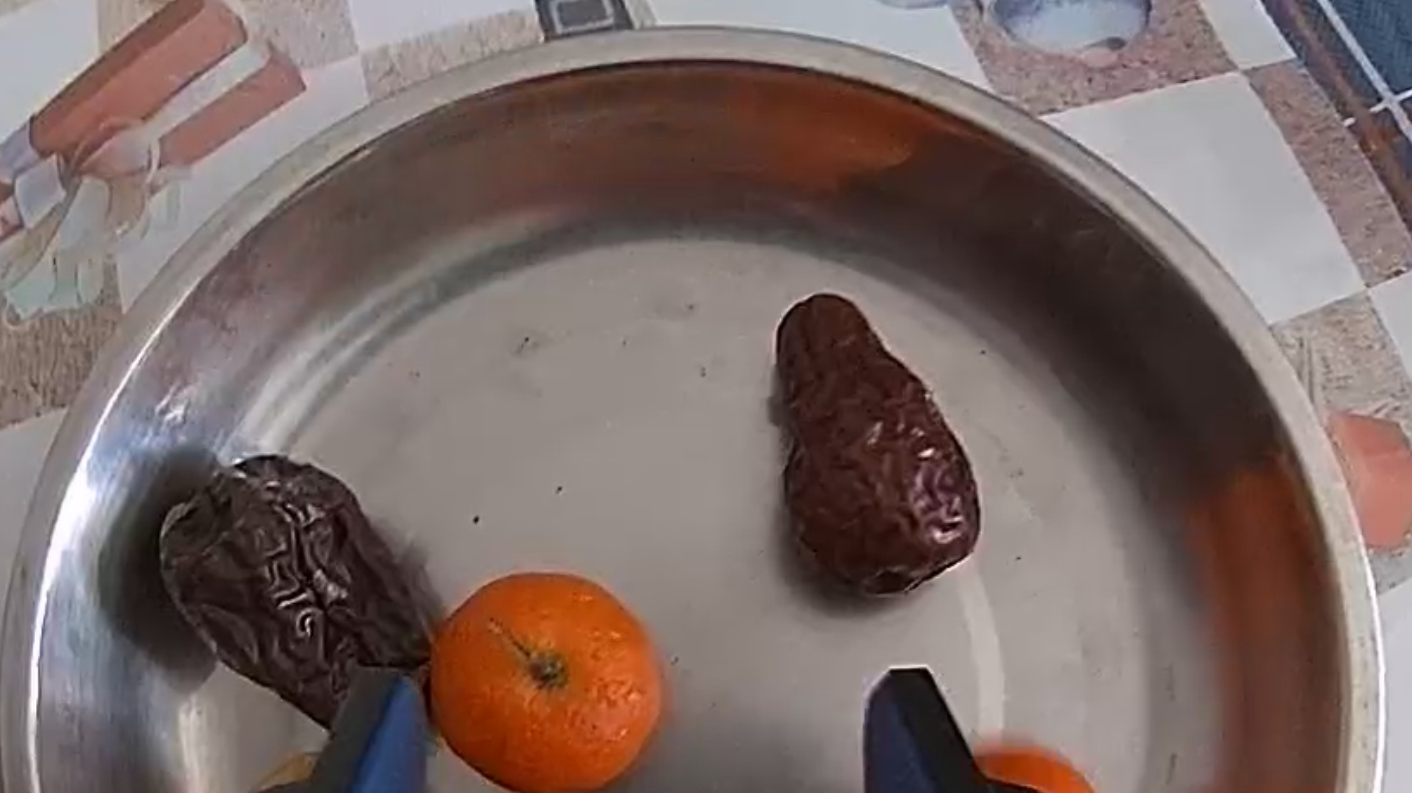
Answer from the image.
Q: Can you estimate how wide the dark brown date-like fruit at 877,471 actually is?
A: approximately 2.6 cm
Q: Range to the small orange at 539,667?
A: approximately 15.4 cm
